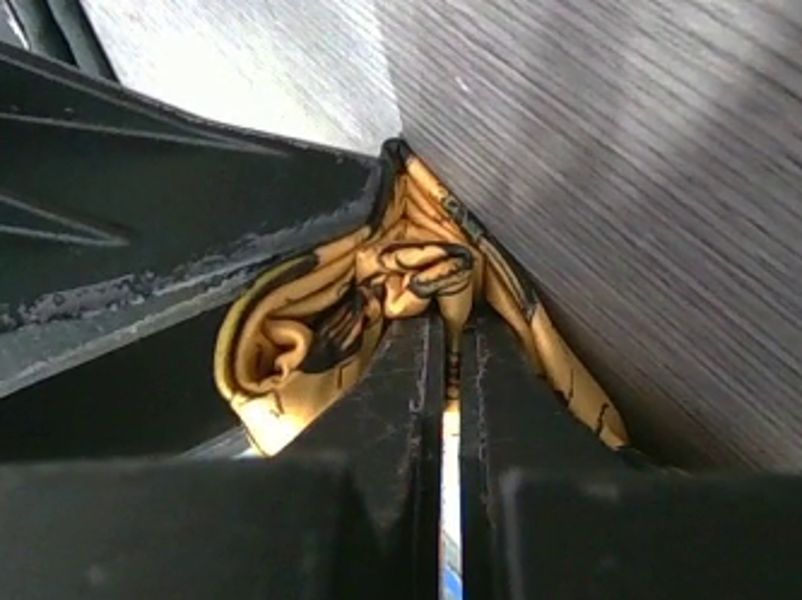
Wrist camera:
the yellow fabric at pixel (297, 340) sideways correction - 24mm to the left.
